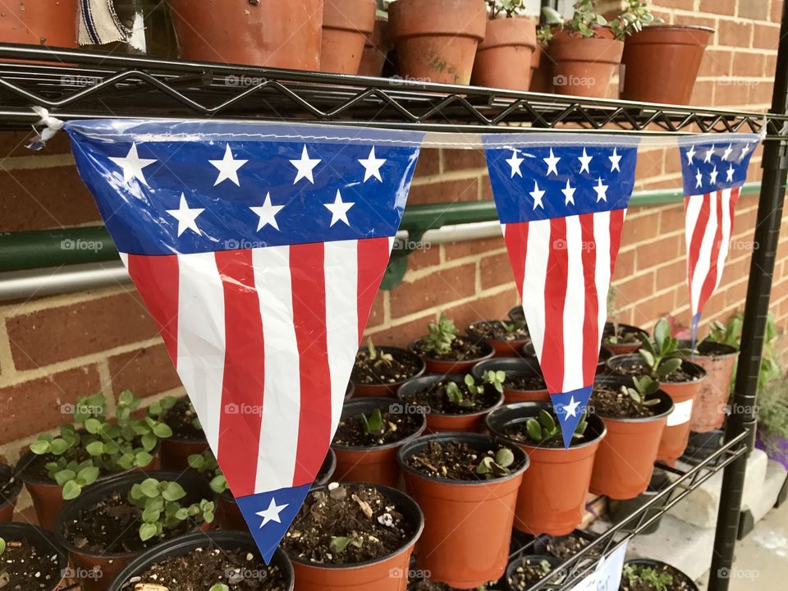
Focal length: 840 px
The orange plastic nursery pot at x=550, y=473 — real length?
12 centimeters

How far away does the orange plastic nursery pot at x=550, y=473 sit from the point where this was shot?
76 centimeters

